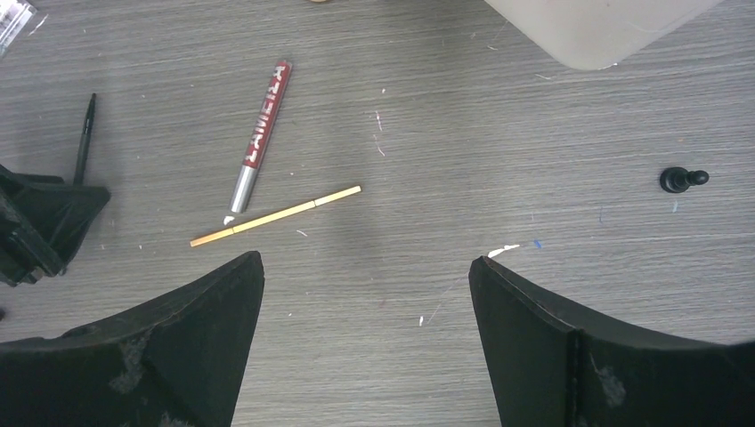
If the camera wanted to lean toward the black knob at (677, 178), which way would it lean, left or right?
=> right
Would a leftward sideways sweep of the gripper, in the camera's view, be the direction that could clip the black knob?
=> no
